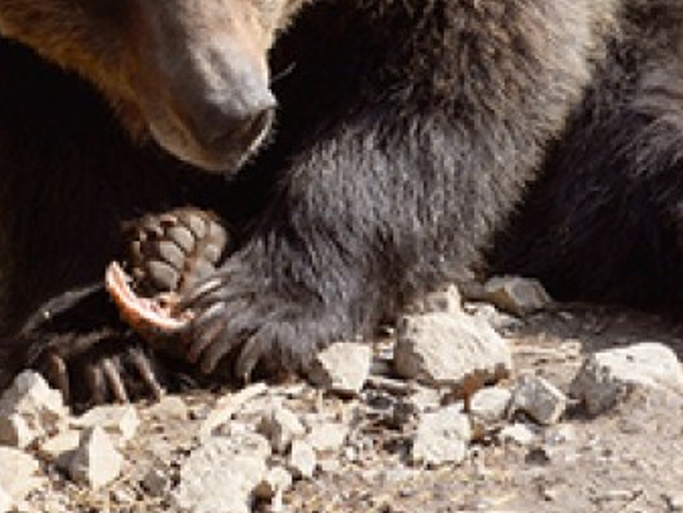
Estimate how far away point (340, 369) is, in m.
5.020
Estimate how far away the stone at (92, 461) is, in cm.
461.3
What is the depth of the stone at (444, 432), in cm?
459.4
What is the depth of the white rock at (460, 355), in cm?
490.6
